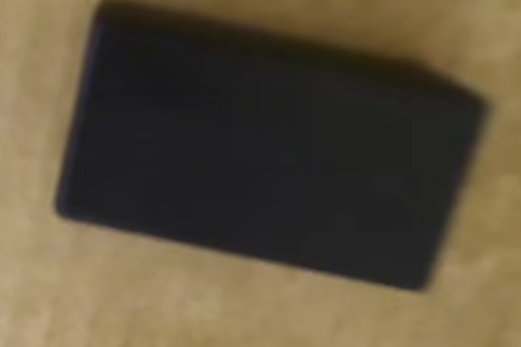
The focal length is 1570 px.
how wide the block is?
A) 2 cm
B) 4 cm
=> A) 2 cm
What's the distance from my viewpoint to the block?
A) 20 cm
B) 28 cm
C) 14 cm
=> C) 14 cm
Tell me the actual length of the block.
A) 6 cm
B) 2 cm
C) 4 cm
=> C) 4 cm
